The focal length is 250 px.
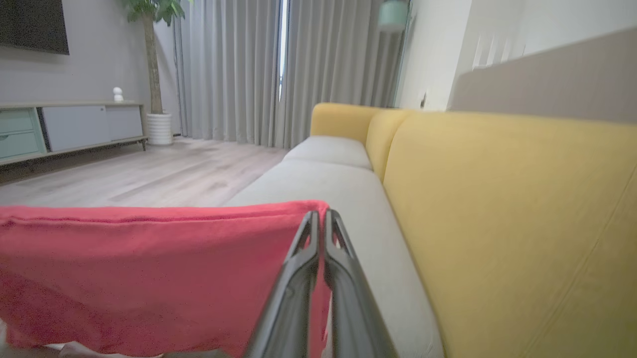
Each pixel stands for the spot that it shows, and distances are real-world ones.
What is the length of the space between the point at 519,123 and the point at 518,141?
0.280 feet

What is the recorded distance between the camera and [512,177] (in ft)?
1.094

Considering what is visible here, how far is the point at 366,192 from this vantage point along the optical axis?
923mm

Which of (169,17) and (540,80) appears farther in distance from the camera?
(169,17)

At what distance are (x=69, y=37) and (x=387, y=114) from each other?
106.05 inches

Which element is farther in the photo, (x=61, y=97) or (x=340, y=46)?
(x=340, y=46)

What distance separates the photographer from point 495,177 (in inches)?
14.40

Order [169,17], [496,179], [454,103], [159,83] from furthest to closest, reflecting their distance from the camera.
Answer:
[159,83], [169,17], [454,103], [496,179]

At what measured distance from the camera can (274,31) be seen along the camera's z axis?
9.779 ft

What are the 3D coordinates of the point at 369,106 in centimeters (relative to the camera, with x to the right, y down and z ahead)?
(64.1, -118.7, 313.3)

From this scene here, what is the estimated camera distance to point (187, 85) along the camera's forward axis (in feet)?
10.864

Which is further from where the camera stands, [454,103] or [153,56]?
[153,56]

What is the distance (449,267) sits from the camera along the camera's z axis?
1.444 feet

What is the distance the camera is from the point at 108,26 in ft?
7.387

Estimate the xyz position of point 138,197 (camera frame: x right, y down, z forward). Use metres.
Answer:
(-1.127, -0.009, 1.509)

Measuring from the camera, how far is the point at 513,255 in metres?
0.299

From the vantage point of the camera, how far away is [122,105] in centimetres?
219.2

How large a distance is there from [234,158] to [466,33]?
2.222m

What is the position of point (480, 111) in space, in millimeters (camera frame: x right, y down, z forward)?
(683, -370, 1017)

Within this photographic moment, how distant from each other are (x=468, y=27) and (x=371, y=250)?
1331 mm

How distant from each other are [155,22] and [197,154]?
1468mm

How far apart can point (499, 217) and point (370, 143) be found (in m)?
1.694

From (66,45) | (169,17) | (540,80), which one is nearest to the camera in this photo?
(540,80)
